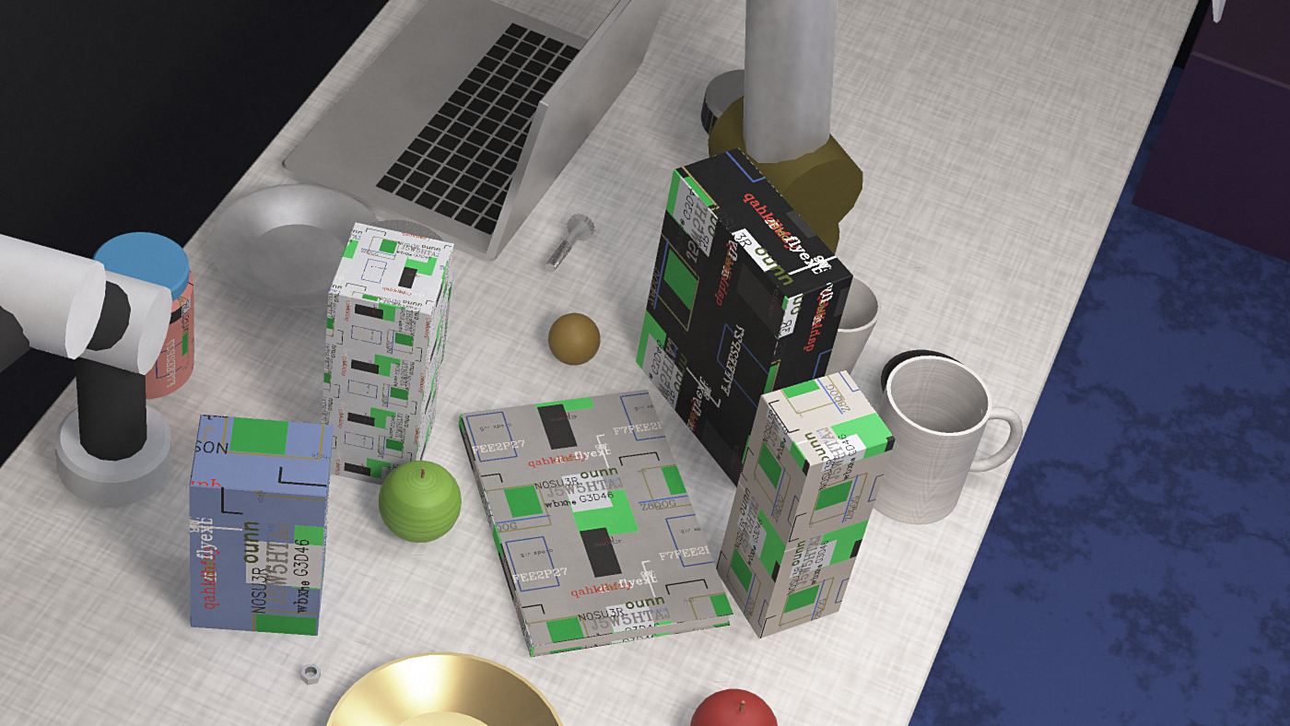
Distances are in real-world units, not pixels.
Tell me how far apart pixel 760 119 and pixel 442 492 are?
408 mm

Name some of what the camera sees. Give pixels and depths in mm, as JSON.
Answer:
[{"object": "plate", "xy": [286, 242], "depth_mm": 1949}, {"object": "bolt", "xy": [577, 232], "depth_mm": 1987}]

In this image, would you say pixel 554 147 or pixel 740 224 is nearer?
pixel 740 224

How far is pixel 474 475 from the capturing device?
1807 millimetres

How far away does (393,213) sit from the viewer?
1980 millimetres

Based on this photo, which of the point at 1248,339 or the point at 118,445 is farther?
the point at 1248,339

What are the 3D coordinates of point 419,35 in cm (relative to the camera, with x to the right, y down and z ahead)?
(-20.8, -30.2, 214.2)

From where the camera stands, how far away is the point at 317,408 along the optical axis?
1.83m

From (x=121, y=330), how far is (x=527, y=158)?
401 mm

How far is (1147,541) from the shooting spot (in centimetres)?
311.7

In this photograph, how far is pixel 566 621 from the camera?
1709 millimetres

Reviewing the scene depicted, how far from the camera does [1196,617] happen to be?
3038 mm

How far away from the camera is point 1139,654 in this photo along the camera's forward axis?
9.789 ft

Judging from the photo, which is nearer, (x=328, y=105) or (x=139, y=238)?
(x=139, y=238)

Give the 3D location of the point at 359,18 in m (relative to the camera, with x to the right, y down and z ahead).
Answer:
(-0.355, -0.428, 2.895)

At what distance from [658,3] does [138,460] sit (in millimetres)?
648

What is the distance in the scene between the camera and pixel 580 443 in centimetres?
182.8

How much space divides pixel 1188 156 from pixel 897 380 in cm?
180.3
